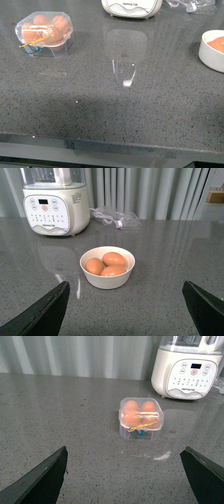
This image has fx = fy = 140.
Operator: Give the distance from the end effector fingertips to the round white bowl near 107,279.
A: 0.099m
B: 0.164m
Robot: B
